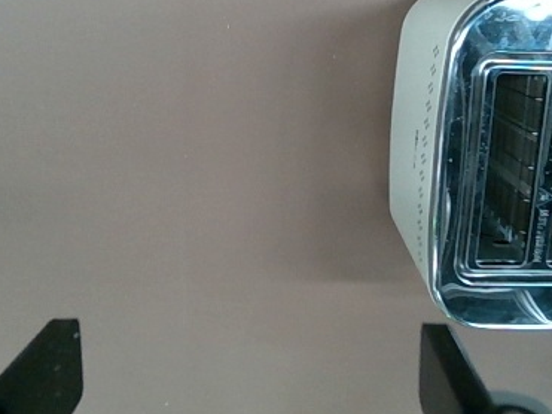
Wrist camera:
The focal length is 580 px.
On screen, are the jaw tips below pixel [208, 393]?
no

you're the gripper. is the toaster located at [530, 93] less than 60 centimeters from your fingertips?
yes

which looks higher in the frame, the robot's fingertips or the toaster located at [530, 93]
the toaster located at [530, 93]

